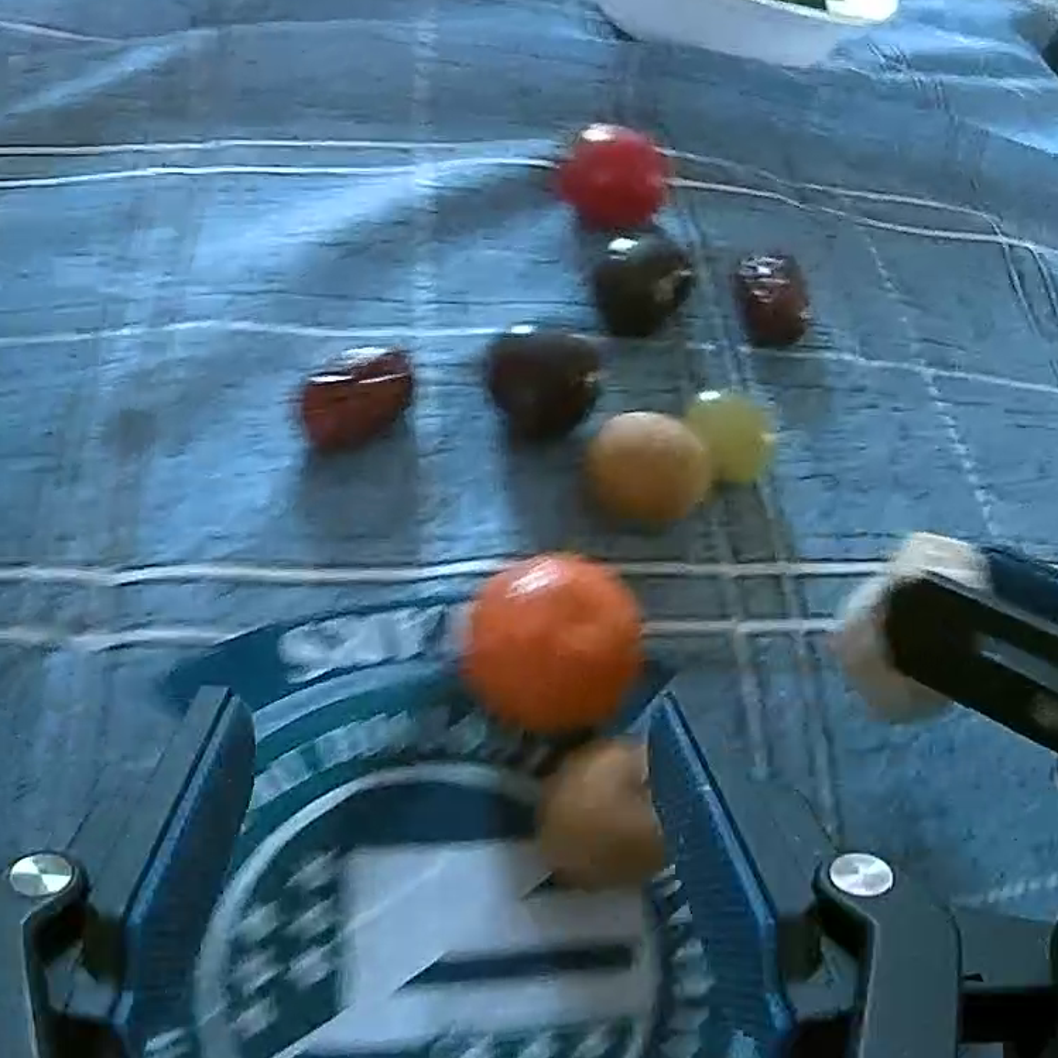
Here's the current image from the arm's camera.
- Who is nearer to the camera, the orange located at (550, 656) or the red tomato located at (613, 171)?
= orange
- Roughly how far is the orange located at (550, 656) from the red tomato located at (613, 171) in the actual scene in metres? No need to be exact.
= 0.15
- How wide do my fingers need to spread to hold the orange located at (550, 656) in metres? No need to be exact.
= 0.03
